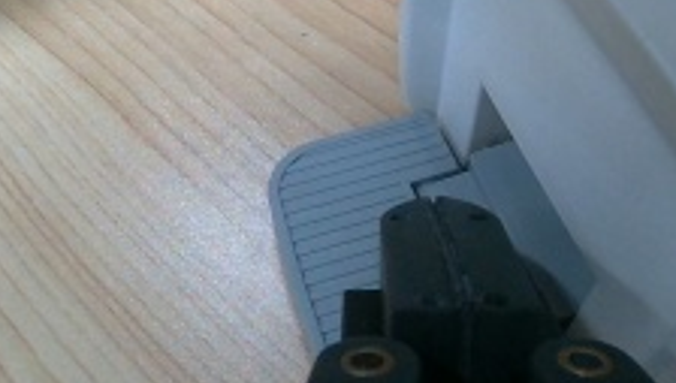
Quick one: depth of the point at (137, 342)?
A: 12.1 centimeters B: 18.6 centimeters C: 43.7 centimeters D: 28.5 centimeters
A

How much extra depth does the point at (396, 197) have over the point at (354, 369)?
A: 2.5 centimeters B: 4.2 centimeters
B

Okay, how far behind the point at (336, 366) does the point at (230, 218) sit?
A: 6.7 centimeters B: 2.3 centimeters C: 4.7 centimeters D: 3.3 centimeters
A

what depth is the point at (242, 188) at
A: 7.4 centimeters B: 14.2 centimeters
B

